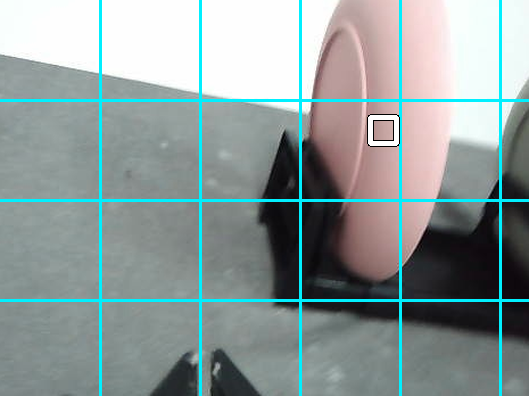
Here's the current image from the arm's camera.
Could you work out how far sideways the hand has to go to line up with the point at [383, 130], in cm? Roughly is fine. right 9 cm
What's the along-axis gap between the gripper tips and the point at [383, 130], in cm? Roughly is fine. 16 cm
